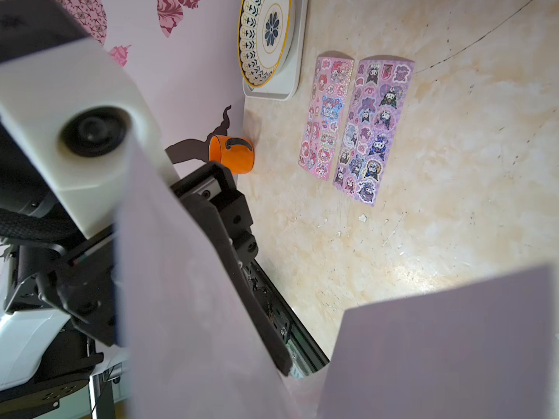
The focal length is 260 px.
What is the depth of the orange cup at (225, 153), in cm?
61.2
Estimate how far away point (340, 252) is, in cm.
42.1
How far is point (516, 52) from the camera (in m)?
0.223
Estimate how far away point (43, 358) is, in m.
0.315
